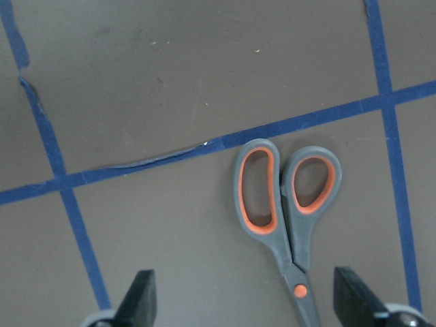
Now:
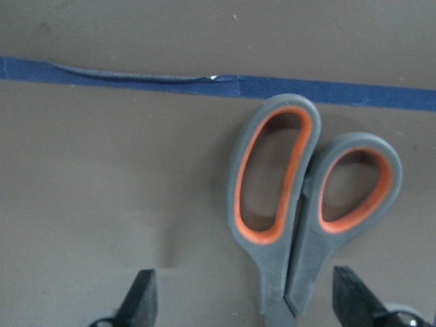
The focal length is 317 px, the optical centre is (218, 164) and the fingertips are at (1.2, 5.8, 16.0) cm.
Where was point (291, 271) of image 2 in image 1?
[292, 244]
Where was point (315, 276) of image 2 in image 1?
[308, 243]
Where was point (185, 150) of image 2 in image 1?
[202, 191]
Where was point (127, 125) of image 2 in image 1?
[163, 187]
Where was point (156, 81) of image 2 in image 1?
[172, 156]
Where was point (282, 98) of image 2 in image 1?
[250, 144]
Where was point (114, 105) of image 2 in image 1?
[153, 178]
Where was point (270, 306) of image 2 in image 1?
[286, 270]
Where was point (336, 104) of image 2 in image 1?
[286, 133]
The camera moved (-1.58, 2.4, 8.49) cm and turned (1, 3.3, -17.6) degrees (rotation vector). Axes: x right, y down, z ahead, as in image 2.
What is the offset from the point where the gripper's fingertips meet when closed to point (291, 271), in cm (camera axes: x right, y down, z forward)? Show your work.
Match in image 1: (292, 244)
Lens distortion: small
With the camera's turn undone = (292, 244) rotated by (-1, -3.3, 17.6) degrees = (245, 265)
Disparity in x = 245 - 291 = -46 px
Pixels from centre = 245 - 218 = 27 px
Depth = (focal length * move right - pixels from centre * move ahead) / disparity = (317 * (-1.58) - 27 * 8.49) / (-46) = (-500.86 - 229.23) / (-46) = -730.09 / (-46) = 15.9 cm
Right of the camera = (x - centre x) * depth / focal length = (291 - 218) * 15.9 / 317 = 3.7 cm
Down from the camera = (y - centre y) * depth / focal length = (271 - 164) * 15.9 / 317 = 5.4 cm
Offset = (right, down, depth) - fingertips = (3.7, 5.4, 15.9) - (1.2, 5.8, 16.0) = (2.5, -0.4, -0.1) cm
If I closed now, would that point be between the fingertips? maybe
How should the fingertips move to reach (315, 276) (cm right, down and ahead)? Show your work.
Match in image 1: (308, 243)
Lens distortion: small
With the camera's turn undone = (308, 243) rotated by (-1, -3.3, 17.6) degrees = (261, 268)
Disparity in x = 261 - 315 = -54 px
Pixels from centre = 261 - 218 = 43 px
Depth = (focal length * move right - pixels from centre * move ahead) / disparity = (317 * (-1.58) - 43 * 8.49) / (-54) = (-500.86 - 365.07) / (-54) = -865.93 / (-54) = 16.0 cm
Right of the camera = (x - centre x) * depth / focal length = (315 - 218) * 16.0 / 317 = 4.9 cm
Down from the camera = (y - centre y) * depth / focal length = (276 - 164) * 16.0 / 317 = 5.7 cm
Offset = (right, down, depth) - fingertips = (4.9, 5.7, 16.0) - (1.2, 5.8, 16.0) = (3.7, -0.1, 0.0) cm
If I closed now, would that point be between the fingertips? maybe
